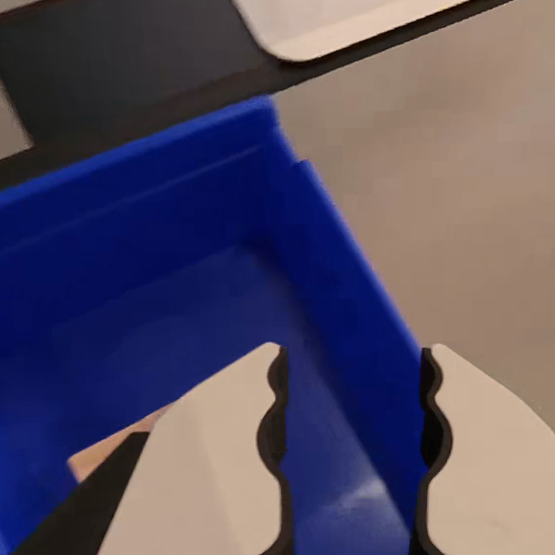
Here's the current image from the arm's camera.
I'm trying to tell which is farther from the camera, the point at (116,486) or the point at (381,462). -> The point at (381,462).
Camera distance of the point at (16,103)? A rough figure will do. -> Approximately 0.37 m.
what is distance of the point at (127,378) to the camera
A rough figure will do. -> Approximately 0.30 m.
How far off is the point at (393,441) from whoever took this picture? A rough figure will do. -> Approximately 0.26 m.
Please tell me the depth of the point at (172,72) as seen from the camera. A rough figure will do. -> Approximately 0.37 m.
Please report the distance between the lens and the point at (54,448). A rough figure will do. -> Approximately 0.28 m.
